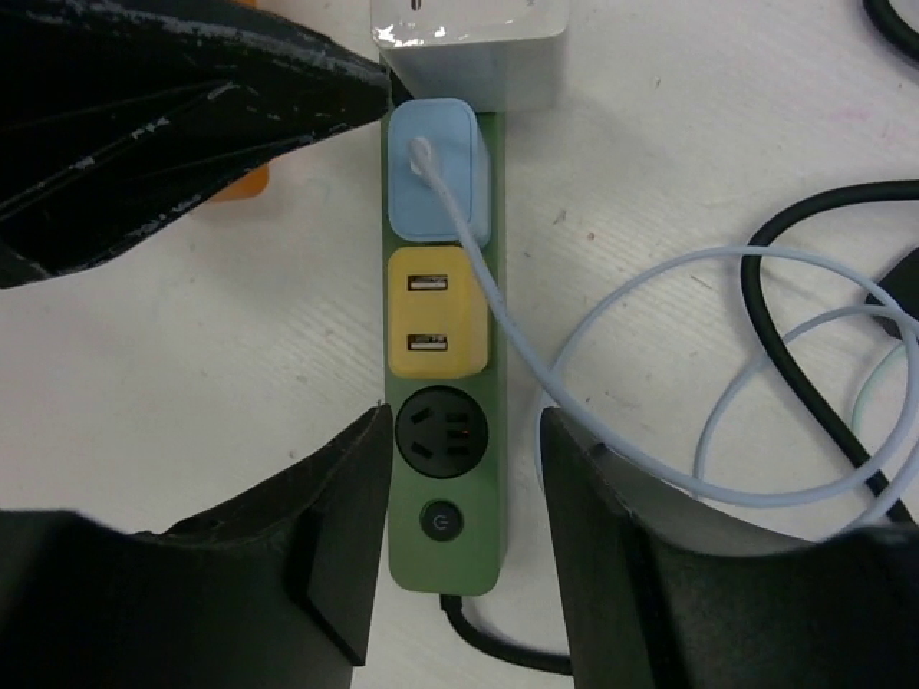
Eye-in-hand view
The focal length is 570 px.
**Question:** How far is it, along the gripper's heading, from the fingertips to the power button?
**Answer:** 1.0 cm

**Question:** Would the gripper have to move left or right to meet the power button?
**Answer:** left

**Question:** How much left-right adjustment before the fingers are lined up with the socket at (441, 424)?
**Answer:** left 1.0 cm

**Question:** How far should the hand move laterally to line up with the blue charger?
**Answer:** left 0.8 cm

